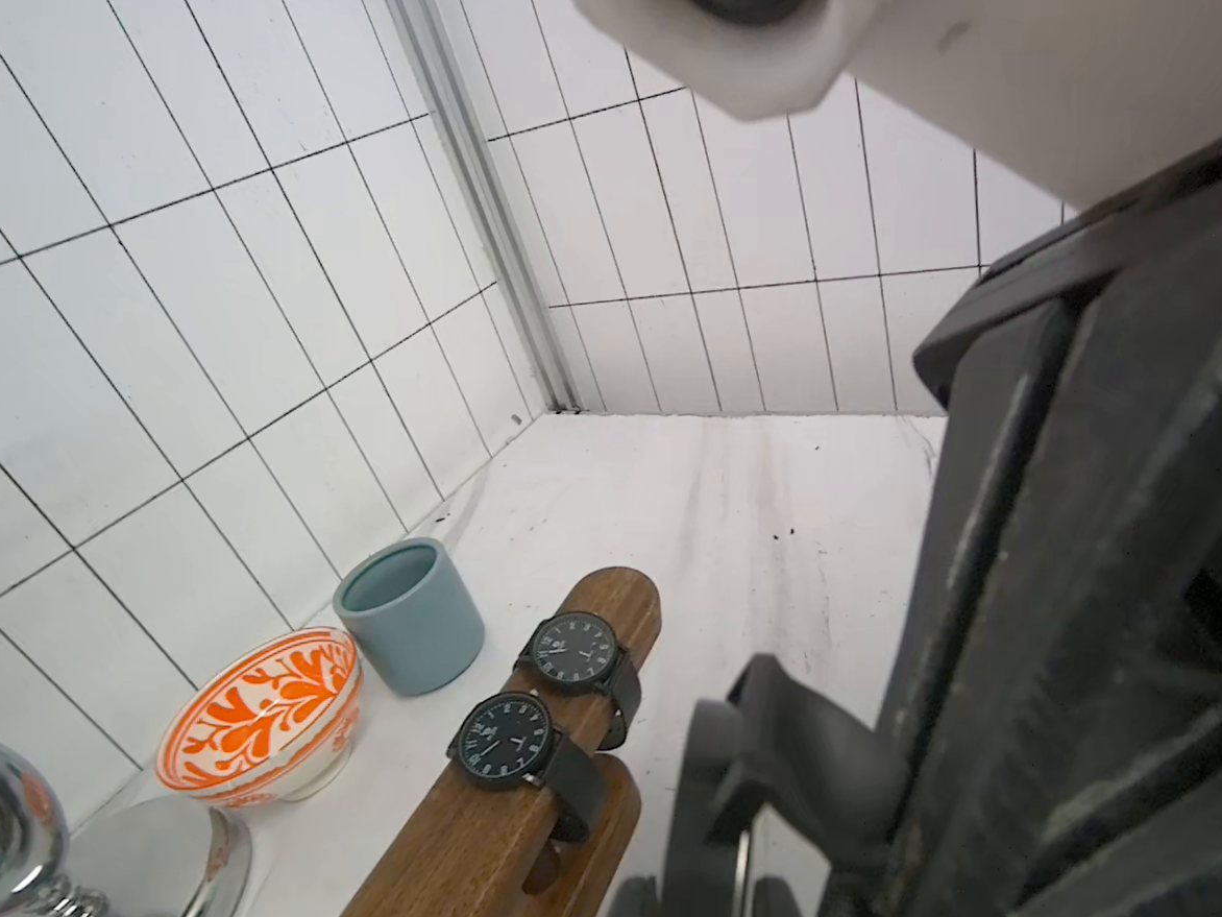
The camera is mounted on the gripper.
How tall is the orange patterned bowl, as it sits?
0.051 m.
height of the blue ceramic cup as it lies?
0.063 m.
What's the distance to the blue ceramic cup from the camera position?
0.436 m.
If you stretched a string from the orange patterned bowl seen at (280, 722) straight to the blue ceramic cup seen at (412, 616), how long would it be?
0.096 m.
